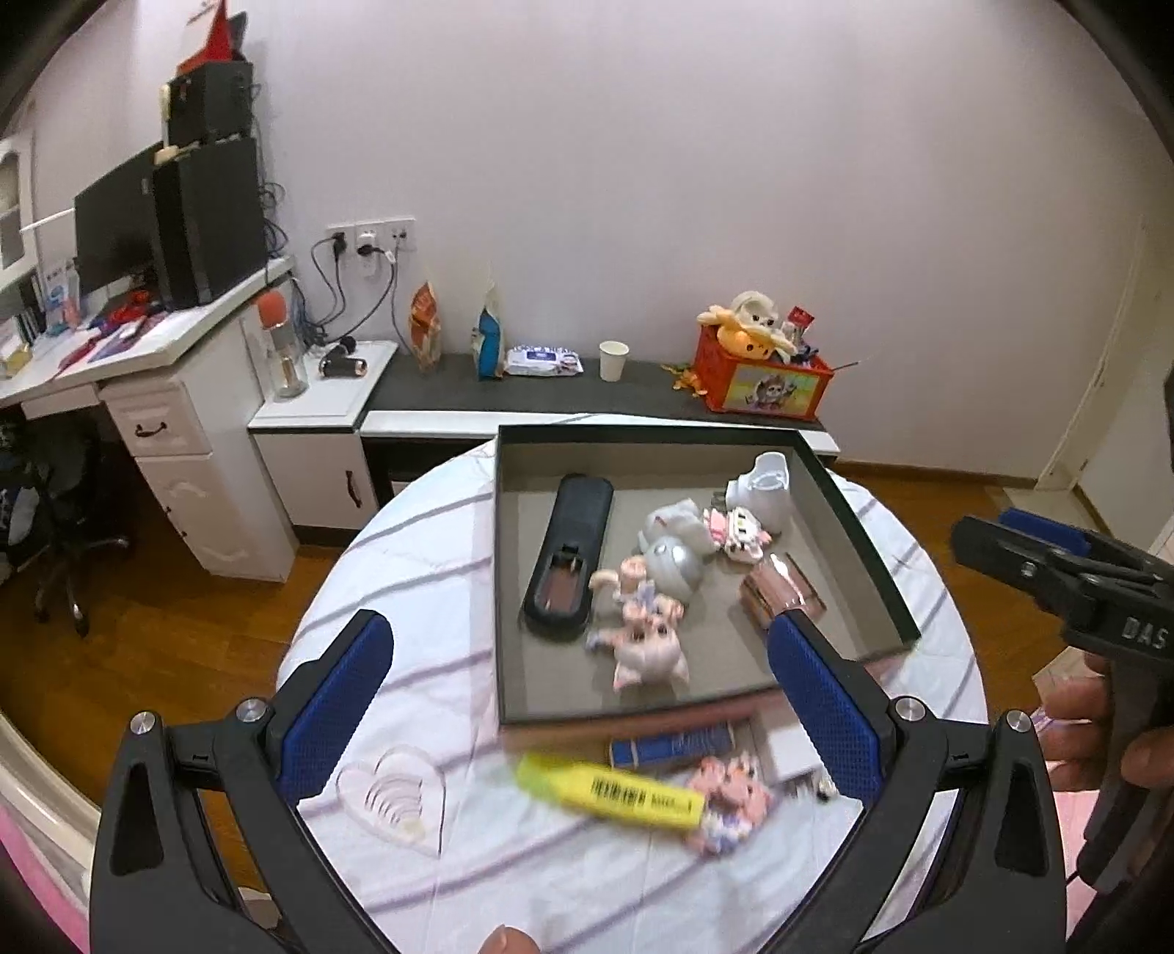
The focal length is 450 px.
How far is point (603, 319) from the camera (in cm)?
118.5
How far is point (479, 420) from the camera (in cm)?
98.7
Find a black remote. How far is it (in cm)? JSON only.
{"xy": [556, 604], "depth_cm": 29.3}
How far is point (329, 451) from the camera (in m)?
0.936
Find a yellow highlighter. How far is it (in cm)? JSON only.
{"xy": [625, 796], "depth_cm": 19.7}
